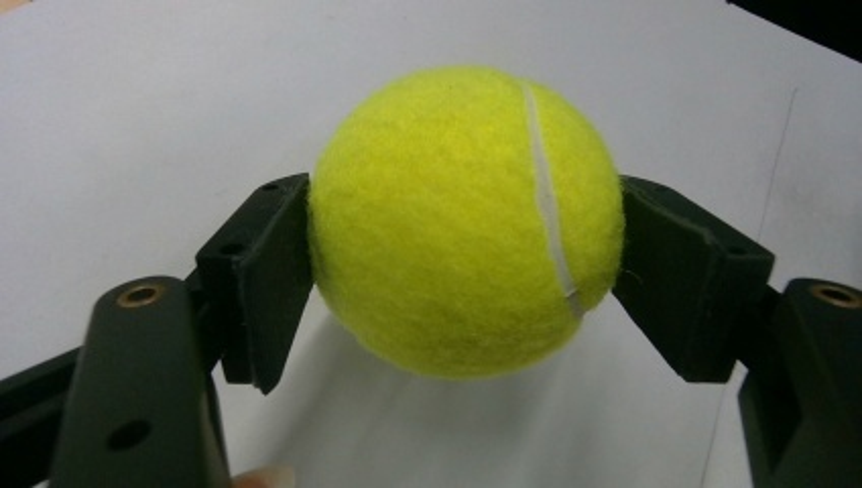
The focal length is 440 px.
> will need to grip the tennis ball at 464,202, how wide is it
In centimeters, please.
Approx. 7 cm
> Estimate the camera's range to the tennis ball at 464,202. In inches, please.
Approx. 3 in
